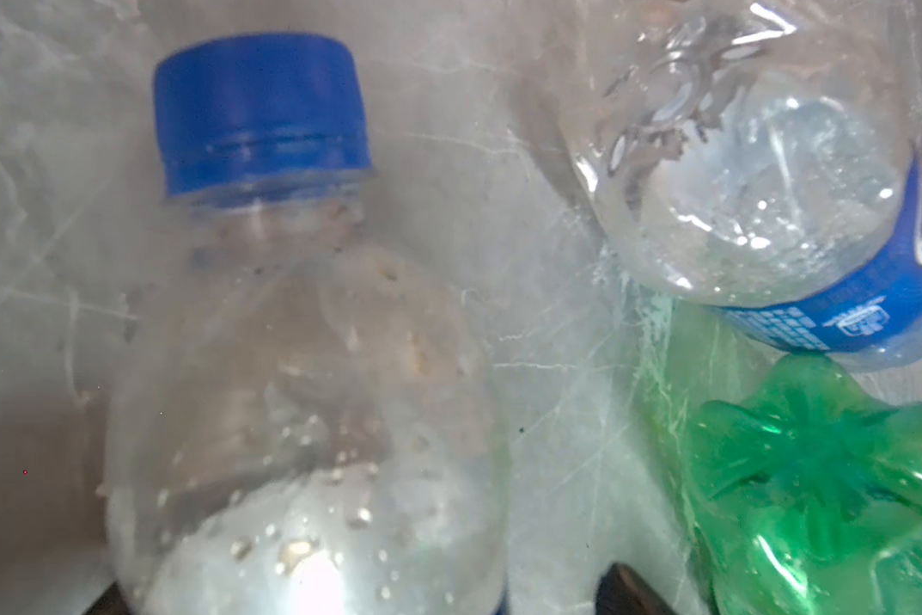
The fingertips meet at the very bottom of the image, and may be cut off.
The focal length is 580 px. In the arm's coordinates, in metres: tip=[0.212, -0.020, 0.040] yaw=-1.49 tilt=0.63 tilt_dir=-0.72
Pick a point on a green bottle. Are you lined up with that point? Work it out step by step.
Green bottle: at (839, 497)
Where the gripper would land if lowered vertically: (375, 605)
Gap right in the picture: about 0.103 m
Gap up in the picture: about 0.004 m
Picture right, in the arm's axes = (cos(yaw), sin(yaw)) = (cos(-1.49), sin(-1.49)) = (0.081, -0.997)
Picture up, in the arm's axes = (-sin(yaw), cos(yaw)) = (0.997, 0.081)
Move = gap right * picture right + gap up * picture up = 0.103 * (0.081, -0.997) + 0.004 * (0.997, 0.081) = (0.012, -0.102) m
Goal = tip + move = (0.212, -0.020) + (0.012, -0.102) = (0.224, -0.122) m
Length of the move = sqrt(0.012^2 + (-0.102)^2) = 0.103 m
Lined up (within 0.02 m)? 0.103 >= 0.02, so no
